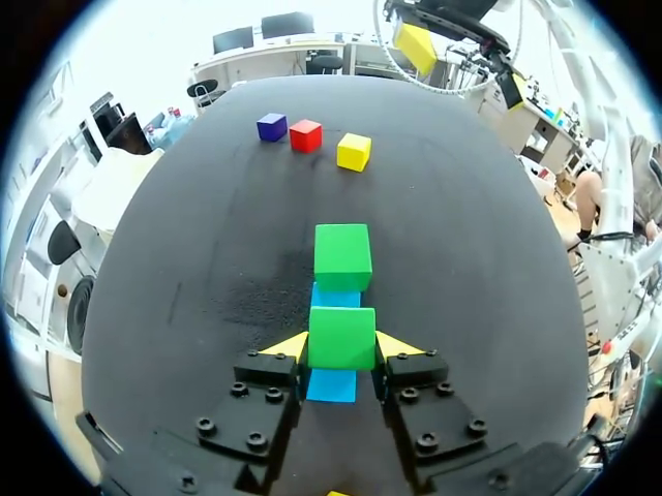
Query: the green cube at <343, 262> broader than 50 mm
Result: No.
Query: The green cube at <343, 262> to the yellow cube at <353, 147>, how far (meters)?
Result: 0.154 m.
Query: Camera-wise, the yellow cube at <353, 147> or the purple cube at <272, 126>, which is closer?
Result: The yellow cube.
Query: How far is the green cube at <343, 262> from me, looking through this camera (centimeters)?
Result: 11.3 cm.
